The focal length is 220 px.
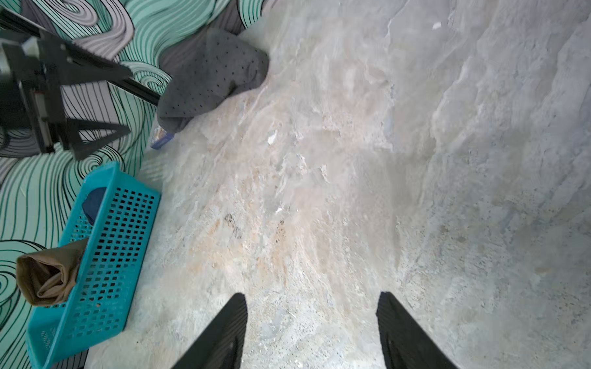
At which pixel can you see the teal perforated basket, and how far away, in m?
(112, 256), 0.434 m

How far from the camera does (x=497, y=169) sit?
0.17m

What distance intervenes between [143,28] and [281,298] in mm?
676

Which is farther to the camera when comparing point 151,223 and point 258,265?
point 151,223

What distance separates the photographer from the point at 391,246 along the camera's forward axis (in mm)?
201

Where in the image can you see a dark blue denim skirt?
(94, 203)

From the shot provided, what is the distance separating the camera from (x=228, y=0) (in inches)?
18.91

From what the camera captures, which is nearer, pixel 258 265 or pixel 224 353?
pixel 224 353

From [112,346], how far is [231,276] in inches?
13.40

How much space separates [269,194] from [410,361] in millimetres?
261

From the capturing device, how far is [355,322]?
20.1 centimetres

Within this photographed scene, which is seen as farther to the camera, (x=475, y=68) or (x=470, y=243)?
(x=475, y=68)

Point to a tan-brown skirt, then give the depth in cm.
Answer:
(48, 273), 40.1 cm

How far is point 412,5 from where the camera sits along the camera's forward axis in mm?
263

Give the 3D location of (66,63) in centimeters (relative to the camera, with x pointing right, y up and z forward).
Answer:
(-26.7, 13.2, 26.5)

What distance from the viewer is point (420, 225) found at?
192 millimetres

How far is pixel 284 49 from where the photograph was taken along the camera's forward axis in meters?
0.40

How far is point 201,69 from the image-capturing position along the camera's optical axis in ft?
1.48

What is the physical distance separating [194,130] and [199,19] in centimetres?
24.8

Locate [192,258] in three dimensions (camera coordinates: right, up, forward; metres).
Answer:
(-0.171, -0.114, 0.376)
